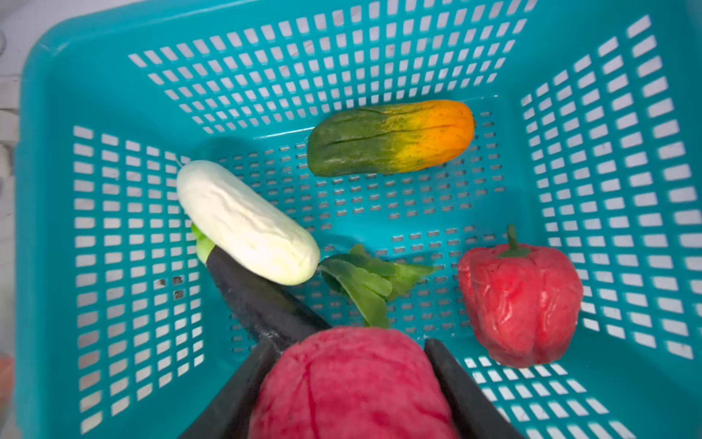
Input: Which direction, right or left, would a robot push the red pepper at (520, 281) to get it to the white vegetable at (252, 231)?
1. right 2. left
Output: 2. left
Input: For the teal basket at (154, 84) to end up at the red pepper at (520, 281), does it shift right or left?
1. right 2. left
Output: 1. right
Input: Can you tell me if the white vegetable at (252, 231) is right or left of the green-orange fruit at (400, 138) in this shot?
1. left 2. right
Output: 1. left
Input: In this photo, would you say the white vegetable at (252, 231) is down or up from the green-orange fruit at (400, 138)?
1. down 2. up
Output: 1. down
